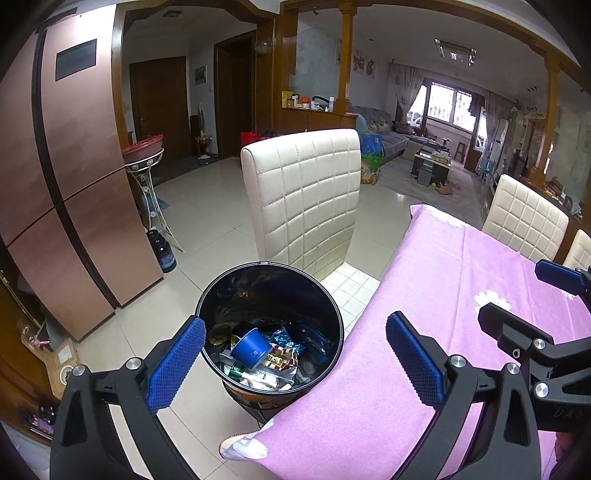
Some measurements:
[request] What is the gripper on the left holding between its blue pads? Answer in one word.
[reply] Nothing
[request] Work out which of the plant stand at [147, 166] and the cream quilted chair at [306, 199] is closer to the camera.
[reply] the cream quilted chair
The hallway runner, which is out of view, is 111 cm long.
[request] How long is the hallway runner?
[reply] The hallway runner is 111 cm long.
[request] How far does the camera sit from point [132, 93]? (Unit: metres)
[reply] ~2.19 meters
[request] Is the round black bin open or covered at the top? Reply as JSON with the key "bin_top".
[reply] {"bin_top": "open"}
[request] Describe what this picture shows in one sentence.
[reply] Black gripper arms with blue pads reach into a home dining area with a table under a pink cloth, cream quilted chairs and a black bin of trash, with a living room in the background.
